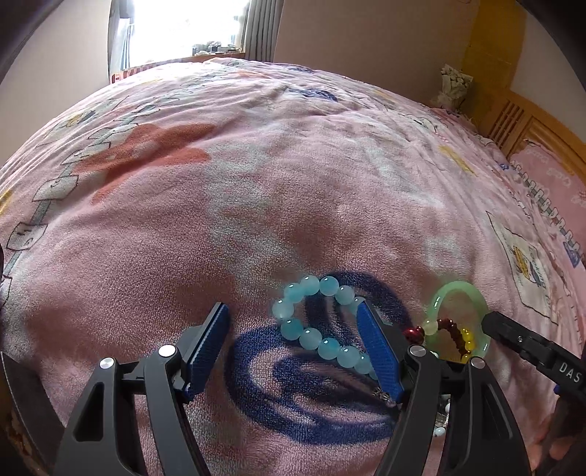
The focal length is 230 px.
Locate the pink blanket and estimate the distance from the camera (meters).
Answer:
(256, 182), 0.165 meters

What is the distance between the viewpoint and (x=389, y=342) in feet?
0.259

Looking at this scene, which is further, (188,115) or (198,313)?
(188,115)

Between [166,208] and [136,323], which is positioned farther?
[166,208]

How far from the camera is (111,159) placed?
0.535 ft

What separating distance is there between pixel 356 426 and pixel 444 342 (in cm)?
8.1

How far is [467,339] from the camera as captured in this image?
110 mm

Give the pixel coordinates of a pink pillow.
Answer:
[549, 175]

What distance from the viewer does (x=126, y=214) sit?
127 millimetres

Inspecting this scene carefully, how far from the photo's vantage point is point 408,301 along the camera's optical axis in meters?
0.132

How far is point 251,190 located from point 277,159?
56mm

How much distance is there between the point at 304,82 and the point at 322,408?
722mm

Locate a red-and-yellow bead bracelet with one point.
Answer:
(454, 331)

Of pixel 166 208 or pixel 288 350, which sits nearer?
pixel 288 350

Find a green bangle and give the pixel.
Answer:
(456, 287)

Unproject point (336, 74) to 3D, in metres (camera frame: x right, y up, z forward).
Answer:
(0.225, 0.886, 0.852)

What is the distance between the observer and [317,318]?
117 millimetres

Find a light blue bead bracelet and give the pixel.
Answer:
[318, 325]

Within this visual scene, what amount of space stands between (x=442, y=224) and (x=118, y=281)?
0.872 ft

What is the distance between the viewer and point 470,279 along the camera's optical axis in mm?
151

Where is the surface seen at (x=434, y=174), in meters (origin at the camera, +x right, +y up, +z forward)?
(0.205, 0.111, 0.262)

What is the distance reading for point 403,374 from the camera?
0.066 meters

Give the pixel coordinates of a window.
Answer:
(182, 26)
